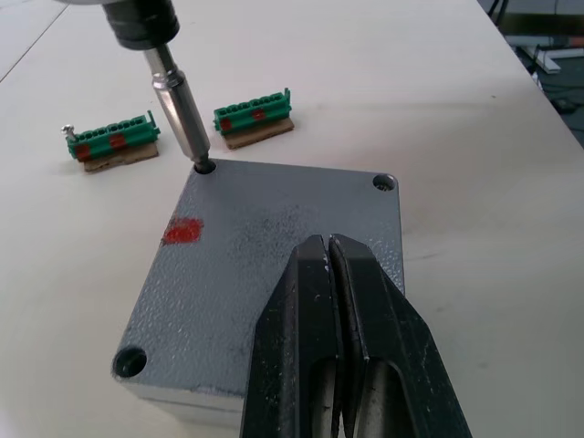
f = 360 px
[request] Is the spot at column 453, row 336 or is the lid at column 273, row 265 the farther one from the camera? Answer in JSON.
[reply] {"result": "spot at column 453, row 336"}
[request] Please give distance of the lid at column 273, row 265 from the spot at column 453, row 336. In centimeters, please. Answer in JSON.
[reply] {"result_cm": 8.4}
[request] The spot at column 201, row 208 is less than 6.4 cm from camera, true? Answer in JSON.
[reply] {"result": false}
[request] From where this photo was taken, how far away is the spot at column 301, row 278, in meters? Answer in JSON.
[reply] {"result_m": 0.080}
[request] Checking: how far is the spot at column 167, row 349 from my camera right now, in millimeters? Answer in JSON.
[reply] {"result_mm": 87}
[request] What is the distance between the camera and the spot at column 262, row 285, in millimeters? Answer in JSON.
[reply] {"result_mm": 96}
